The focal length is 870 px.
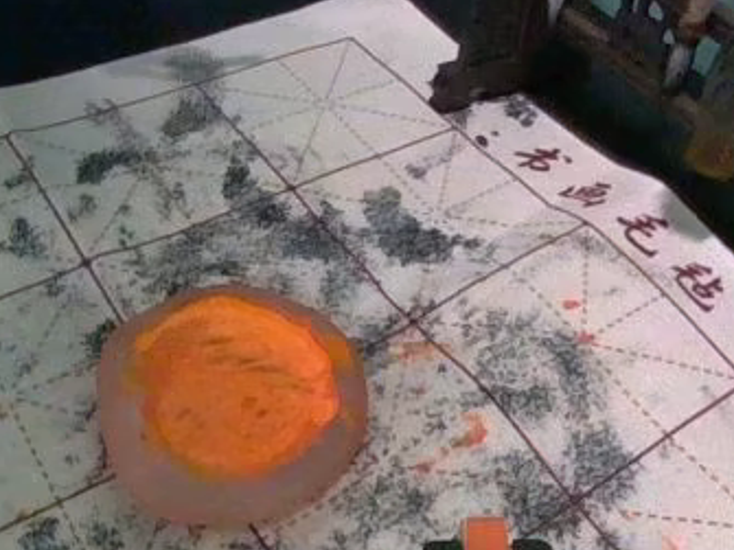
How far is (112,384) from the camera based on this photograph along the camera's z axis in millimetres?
313

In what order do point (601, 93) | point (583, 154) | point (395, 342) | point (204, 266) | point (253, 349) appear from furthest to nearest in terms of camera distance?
point (601, 93) > point (583, 154) > point (204, 266) > point (395, 342) > point (253, 349)

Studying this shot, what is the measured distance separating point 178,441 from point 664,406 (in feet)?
0.60

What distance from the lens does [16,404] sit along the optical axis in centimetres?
32.3

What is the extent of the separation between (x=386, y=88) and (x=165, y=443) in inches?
9.77

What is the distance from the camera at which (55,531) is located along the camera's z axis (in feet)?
0.95

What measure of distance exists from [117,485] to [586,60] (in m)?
0.34

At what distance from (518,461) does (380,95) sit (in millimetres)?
233

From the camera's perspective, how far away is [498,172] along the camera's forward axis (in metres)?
0.43

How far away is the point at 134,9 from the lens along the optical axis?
1.682 feet

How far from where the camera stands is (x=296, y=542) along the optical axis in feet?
0.94

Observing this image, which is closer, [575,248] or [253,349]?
[253,349]

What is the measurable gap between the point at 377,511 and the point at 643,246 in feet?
0.57

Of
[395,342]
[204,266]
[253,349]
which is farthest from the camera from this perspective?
[204,266]

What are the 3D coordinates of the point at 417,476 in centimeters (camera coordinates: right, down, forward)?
(1.8, 7.1, 30.3)

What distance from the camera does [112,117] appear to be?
1.461 ft

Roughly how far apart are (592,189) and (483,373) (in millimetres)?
131

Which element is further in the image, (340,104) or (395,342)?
(340,104)

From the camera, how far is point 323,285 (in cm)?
36.9

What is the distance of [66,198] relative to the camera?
39.9 centimetres

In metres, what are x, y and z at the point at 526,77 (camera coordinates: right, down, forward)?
(0.088, -0.108, 0.468)

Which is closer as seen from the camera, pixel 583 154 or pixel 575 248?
pixel 575 248

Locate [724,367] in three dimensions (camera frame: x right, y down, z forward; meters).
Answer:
(0.146, 0.038, 0.341)
